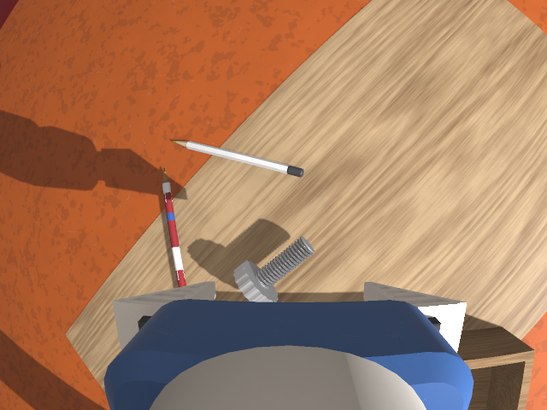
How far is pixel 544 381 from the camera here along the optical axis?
19.9 centimetres

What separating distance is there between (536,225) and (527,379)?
12.2 cm

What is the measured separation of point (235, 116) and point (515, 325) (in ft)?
0.960

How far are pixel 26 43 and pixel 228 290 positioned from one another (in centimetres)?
48.6

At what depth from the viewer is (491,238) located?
224mm

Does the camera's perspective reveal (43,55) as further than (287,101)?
Yes

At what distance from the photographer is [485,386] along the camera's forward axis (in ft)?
0.692

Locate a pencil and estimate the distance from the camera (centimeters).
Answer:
(243, 158), 27.2 centimeters

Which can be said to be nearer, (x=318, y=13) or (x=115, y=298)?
(x=318, y=13)

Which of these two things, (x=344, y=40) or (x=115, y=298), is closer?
(x=344, y=40)

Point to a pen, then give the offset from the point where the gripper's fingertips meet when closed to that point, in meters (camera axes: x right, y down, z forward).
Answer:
(173, 231), offset (-0.094, -0.018, 0.123)

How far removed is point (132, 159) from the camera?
309 millimetres

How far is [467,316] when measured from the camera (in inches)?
8.83

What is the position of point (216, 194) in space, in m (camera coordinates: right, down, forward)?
(-0.048, -0.009, 0.282)

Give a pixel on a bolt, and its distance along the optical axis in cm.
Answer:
(270, 273), 24.0 cm

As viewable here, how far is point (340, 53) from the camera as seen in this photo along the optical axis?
0.264 metres

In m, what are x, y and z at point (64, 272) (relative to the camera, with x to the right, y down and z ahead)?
(-0.232, 0.074, 0.325)

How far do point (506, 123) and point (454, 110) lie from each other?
4.7 centimetres

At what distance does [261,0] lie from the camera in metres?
0.288

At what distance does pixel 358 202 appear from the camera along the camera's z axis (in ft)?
0.829
